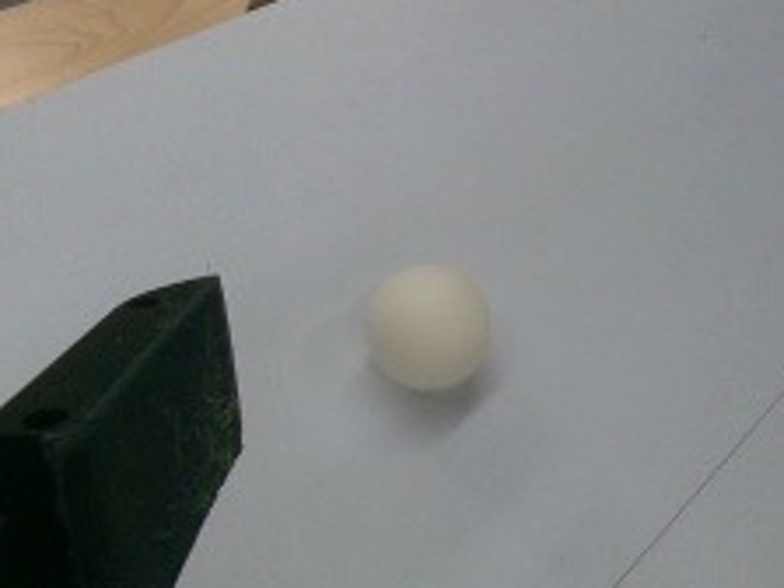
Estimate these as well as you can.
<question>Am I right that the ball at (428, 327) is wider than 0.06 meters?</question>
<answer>no</answer>
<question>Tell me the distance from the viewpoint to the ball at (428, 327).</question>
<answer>roughly 8.9 inches</answer>
